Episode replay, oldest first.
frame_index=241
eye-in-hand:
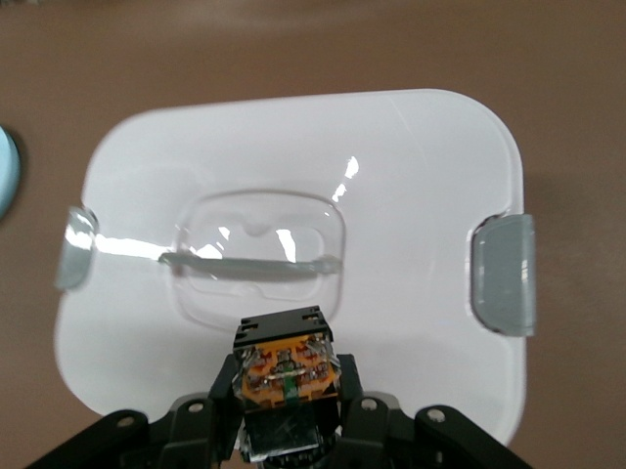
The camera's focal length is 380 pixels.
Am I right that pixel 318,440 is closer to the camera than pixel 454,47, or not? Yes
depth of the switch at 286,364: 137 millimeters
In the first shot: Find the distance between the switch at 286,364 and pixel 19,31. 780 millimeters
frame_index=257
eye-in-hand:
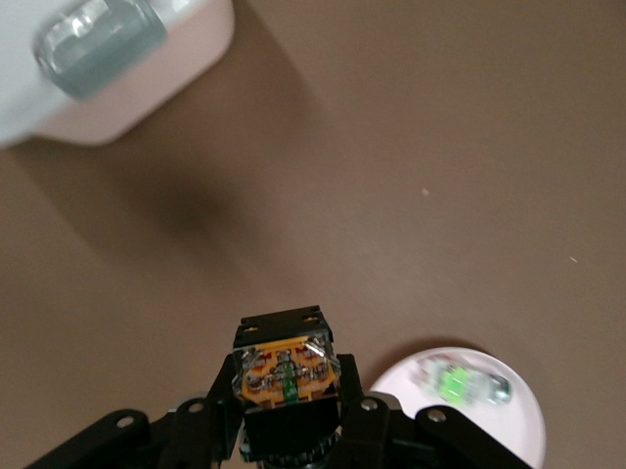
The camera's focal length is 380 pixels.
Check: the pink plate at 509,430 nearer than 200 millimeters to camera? No
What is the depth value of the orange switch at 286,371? 135 millimeters
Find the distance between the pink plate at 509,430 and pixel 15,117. 474 millimeters
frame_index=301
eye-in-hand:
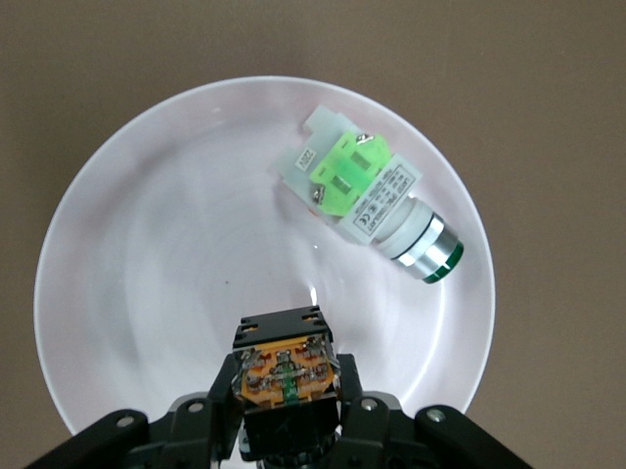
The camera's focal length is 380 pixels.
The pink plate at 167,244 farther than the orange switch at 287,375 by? 31 millimeters
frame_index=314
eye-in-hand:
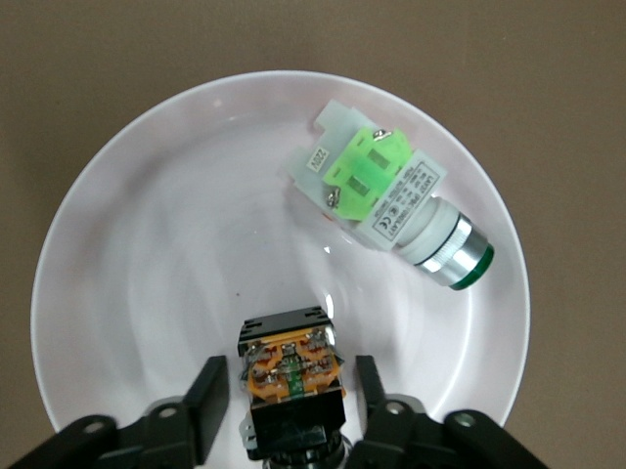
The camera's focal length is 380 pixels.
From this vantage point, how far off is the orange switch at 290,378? 128 millimeters
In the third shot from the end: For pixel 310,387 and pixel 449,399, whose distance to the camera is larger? Pixel 449,399
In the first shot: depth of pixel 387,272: 227 millimeters
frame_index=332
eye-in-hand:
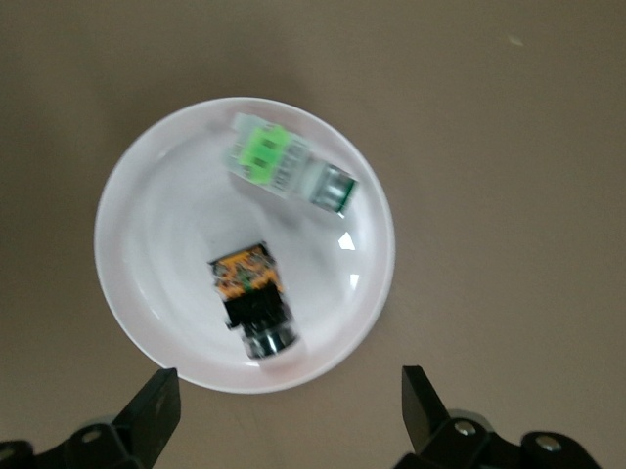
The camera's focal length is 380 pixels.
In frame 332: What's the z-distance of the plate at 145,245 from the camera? 247 millimeters
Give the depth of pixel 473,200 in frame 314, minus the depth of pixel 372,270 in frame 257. -218 millimeters
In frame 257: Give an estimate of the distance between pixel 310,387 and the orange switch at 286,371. 10 millimeters
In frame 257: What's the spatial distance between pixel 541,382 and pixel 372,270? 210 millimeters
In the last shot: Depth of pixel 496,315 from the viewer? 255 millimeters
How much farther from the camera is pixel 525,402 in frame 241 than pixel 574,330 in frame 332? 68 millimeters
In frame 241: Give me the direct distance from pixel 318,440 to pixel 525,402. 273 millimeters
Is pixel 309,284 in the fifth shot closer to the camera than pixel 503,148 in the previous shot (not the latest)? No
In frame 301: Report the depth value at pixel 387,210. 143 millimeters
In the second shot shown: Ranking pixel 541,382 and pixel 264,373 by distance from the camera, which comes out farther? Pixel 541,382
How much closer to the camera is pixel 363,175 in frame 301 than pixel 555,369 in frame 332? 116 millimeters
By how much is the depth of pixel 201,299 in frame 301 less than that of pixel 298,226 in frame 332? 83 millimeters
